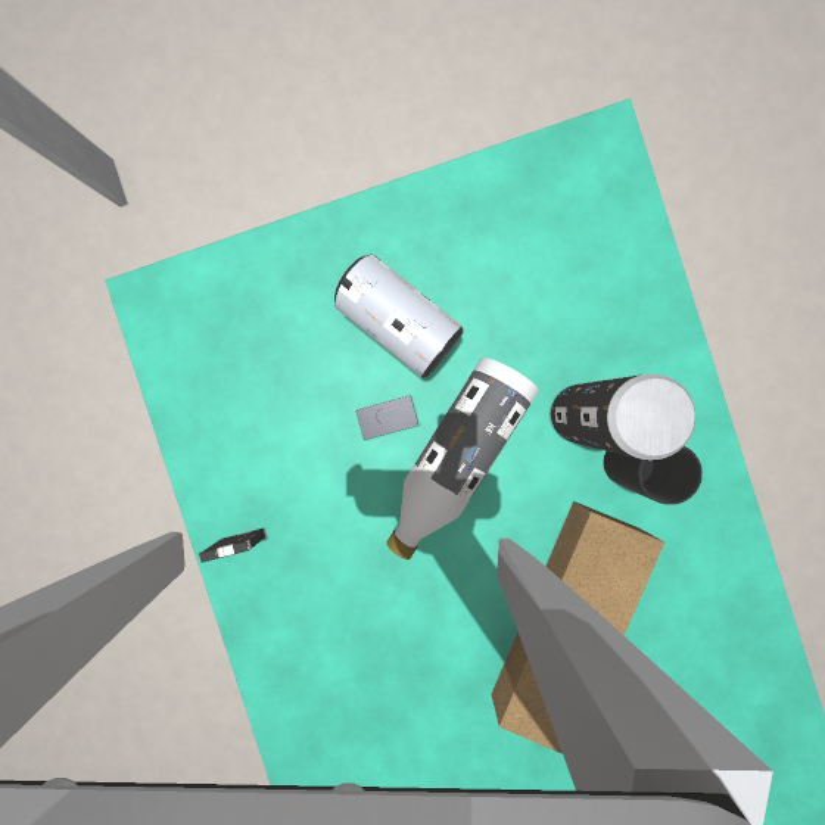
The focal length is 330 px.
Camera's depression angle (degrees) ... 88°
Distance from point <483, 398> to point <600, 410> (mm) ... 96 millimeters
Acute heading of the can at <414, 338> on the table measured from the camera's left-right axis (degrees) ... 39°
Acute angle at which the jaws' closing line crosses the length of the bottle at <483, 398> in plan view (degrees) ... 59°
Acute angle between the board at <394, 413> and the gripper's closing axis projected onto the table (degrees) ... 16°
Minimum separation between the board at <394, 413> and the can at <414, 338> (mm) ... 25 millimeters
